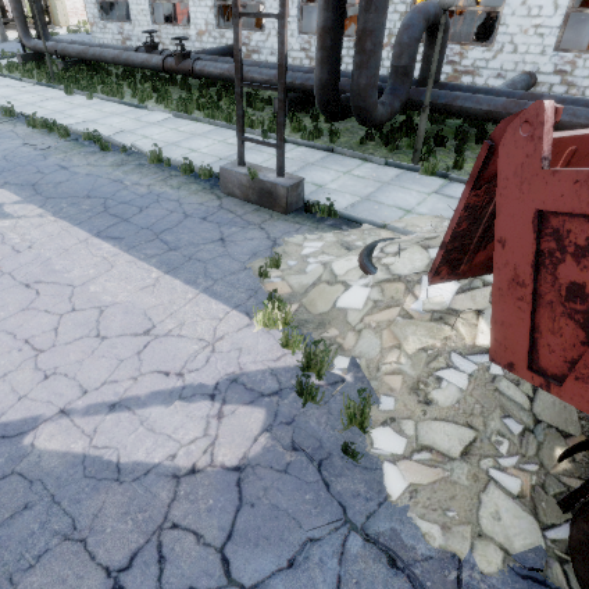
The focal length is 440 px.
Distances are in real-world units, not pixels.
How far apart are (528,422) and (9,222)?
8902mm

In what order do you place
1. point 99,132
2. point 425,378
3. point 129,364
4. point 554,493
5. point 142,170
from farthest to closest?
point 99,132, point 142,170, point 129,364, point 425,378, point 554,493

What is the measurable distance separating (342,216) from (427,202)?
6.20 ft

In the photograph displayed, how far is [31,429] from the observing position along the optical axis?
4.43 m

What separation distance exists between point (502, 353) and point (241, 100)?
266 inches

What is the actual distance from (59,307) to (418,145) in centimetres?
859

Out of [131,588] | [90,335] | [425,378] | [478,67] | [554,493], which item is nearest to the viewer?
[131,588]

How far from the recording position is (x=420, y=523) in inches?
154

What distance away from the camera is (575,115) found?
10.3m

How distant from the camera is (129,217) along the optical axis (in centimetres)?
838

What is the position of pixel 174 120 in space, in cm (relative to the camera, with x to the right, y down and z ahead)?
(-394, -567, 1397)

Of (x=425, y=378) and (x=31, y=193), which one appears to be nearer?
(x=425, y=378)

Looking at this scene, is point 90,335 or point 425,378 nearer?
point 425,378

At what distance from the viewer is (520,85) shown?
12.8m

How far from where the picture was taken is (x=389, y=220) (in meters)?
8.59

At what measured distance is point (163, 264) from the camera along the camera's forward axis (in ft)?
23.2

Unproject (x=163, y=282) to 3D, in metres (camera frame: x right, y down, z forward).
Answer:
(-2.04, -0.19, 6.66)

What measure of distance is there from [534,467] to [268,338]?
10.0 ft

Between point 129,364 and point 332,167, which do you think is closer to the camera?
point 129,364

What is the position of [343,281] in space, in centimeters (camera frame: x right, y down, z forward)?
(64, -19, 612)

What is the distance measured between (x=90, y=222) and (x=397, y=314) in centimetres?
606

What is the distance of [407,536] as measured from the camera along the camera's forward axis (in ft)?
12.6

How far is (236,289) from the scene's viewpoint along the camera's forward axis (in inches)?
260
